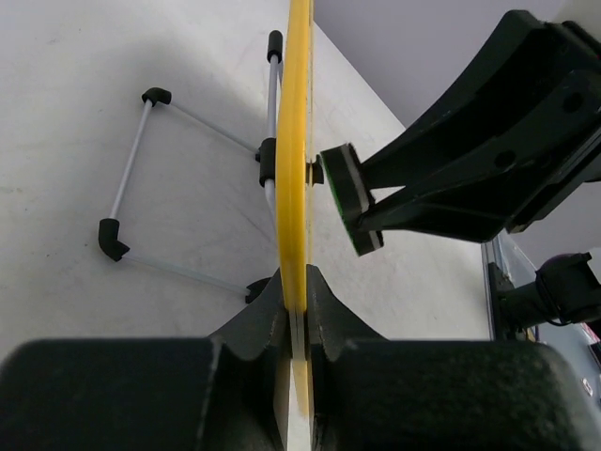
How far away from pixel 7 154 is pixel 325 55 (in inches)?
20.83

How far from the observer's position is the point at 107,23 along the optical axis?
308 millimetres

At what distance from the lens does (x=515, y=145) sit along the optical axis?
16.8 cm

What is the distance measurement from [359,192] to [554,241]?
0.847m

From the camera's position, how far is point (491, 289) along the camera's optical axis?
1.967 ft

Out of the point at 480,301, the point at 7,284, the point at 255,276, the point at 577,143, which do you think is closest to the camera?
the point at 577,143

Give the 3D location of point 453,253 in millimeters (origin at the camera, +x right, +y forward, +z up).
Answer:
(236, 579, -34)

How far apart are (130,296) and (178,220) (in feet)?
0.222

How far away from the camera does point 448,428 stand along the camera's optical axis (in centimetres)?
2.9

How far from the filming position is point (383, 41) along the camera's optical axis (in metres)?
0.700

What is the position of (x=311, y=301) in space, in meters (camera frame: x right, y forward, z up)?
(0.002, 0.104, -0.020)

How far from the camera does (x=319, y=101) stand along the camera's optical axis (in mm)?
518

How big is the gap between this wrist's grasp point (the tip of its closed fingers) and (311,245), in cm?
19.9

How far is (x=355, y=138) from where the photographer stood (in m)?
0.537

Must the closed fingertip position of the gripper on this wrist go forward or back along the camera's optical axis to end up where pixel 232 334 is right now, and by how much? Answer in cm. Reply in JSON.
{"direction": "back", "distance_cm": 6.9}

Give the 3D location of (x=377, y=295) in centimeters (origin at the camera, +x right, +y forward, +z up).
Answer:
(7.6, 38.2, -6.6)

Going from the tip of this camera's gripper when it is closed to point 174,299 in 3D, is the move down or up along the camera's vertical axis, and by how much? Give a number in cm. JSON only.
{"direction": "down", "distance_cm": 2.6}

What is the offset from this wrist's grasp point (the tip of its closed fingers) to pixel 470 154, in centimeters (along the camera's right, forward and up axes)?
(8.5, 3.3, 5.5)

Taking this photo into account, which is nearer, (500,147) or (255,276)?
(500,147)

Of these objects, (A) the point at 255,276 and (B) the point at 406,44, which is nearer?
(A) the point at 255,276

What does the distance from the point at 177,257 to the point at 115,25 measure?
219mm

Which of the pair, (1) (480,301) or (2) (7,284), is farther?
(1) (480,301)

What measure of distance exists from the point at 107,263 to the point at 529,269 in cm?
89.4

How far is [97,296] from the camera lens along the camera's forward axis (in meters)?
0.202

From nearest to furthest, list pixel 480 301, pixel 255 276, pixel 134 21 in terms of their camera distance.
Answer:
1. pixel 255 276
2. pixel 134 21
3. pixel 480 301

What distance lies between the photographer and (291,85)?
0.297ft

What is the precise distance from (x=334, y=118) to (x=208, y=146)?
0.254 meters
